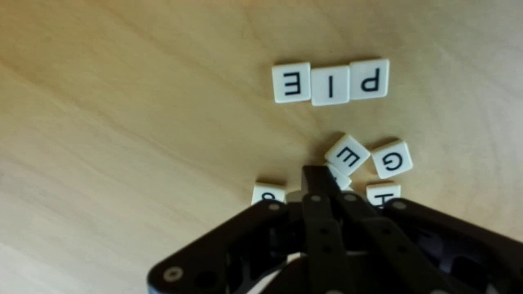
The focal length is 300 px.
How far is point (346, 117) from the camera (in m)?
0.16
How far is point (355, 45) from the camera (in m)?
0.14
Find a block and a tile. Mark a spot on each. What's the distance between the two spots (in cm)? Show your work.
Block: pixel (291, 74), depth: about 14.7 cm
Tile: pixel (329, 78), depth: about 14.7 cm
Offset across the image: about 1.9 cm
Depth offset = 14.7 - 14.7 = 0.0 cm
Total distance = sqrt(offset across the image^2 + depth offset^2) = sqrt(1.9^2 + 0.0^2) = 1.9 cm
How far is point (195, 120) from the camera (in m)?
0.16
